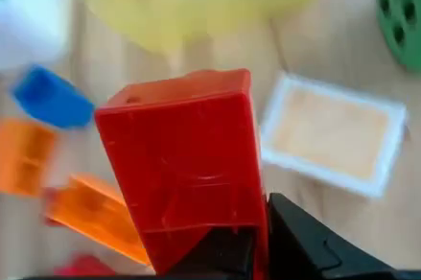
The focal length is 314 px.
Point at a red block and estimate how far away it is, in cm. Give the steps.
Pixel: (187, 152)
Edge pixels: (127, 204), (261, 187)
Span in pixels = √((261 - 127)² + (204 - 187)²) = 135 px
Actual span ≈ 3.2 cm
Depth = focal length × actual span / span in pixels = 314 × 3.2 / 135 = 7.4 cm
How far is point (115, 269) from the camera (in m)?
0.251
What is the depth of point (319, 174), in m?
0.214
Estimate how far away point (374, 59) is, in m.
0.242
